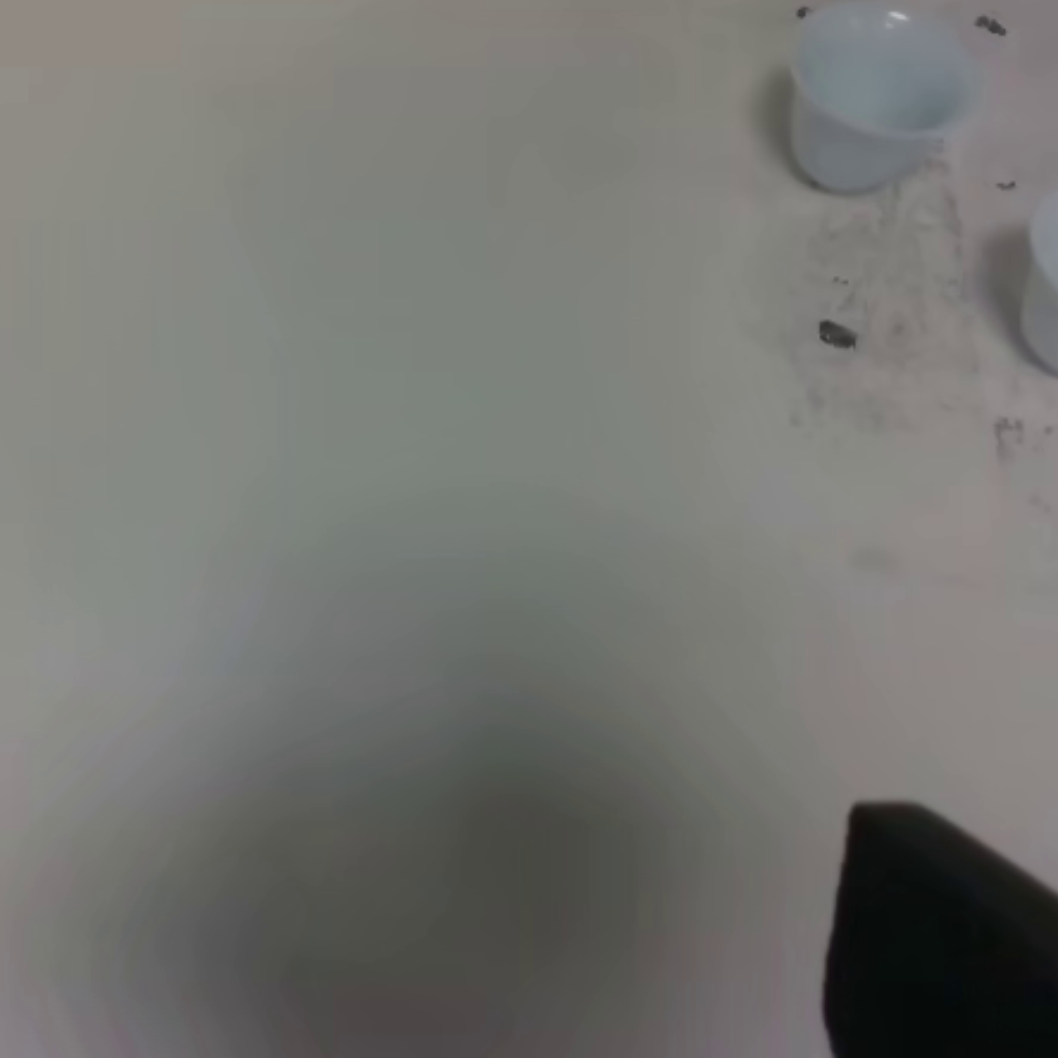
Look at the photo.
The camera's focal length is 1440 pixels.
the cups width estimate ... 51 mm
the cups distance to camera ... 461 mm
